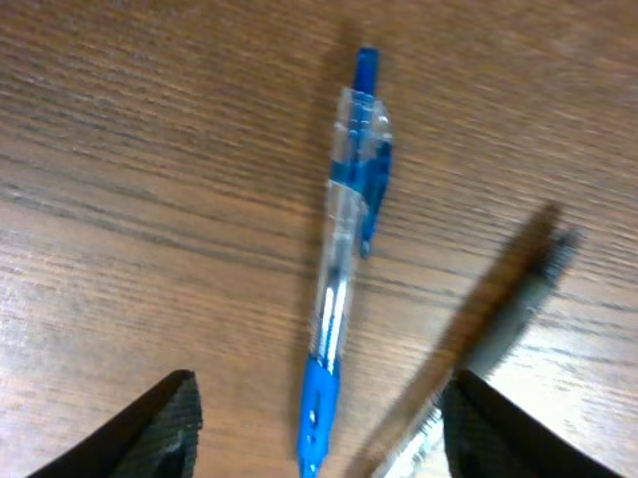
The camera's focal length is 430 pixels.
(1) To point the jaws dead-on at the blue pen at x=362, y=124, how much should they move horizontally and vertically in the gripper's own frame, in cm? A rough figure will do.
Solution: It's 1 centimeter to the right and 5 centimeters up in the gripper's frame.
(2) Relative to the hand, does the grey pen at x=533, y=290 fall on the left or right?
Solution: It's right for the grey pen at x=533, y=290.
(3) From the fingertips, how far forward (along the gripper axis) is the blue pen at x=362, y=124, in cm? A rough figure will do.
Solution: Close to 4 centimeters.
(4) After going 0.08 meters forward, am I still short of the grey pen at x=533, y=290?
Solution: No
